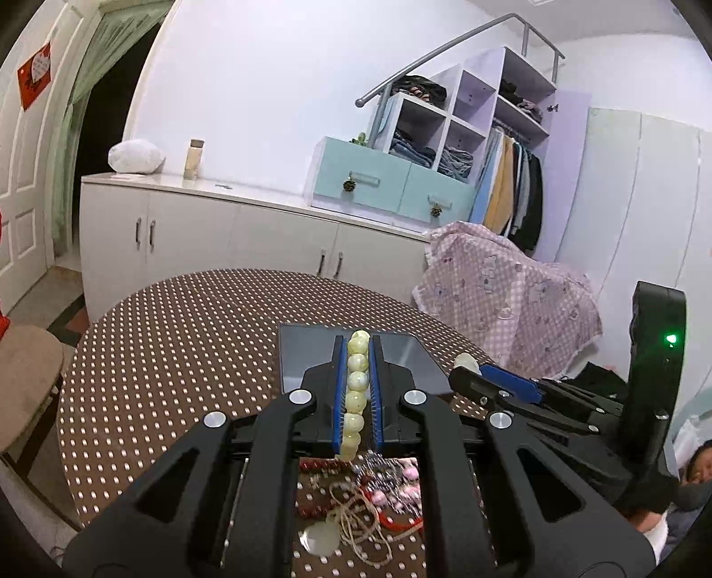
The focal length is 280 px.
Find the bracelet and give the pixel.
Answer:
(357, 393)

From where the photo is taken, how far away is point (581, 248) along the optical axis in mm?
1078

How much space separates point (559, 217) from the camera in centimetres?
116.7

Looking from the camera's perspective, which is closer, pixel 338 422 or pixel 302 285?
pixel 338 422

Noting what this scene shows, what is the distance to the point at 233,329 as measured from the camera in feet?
1.022

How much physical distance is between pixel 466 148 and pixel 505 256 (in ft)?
2.409

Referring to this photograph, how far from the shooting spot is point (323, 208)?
1.061 meters

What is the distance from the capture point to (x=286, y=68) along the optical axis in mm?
1041

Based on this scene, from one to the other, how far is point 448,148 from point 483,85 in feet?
1.412

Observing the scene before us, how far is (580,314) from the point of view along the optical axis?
86.2 centimetres

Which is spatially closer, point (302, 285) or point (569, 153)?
point (302, 285)

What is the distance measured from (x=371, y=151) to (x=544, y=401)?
106.2 cm

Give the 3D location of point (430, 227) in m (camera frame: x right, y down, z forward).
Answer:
(0.336, -0.277, 1.202)

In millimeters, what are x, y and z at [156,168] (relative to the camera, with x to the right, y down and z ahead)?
(-1050, -614, 1069)

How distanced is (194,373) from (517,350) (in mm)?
967

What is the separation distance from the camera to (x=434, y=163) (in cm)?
110.4

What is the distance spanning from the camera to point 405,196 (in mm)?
1123

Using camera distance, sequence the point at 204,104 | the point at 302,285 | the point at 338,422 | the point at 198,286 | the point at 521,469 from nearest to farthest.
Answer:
the point at 521,469 < the point at 338,422 < the point at 198,286 < the point at 302,285 < the point at 204,104
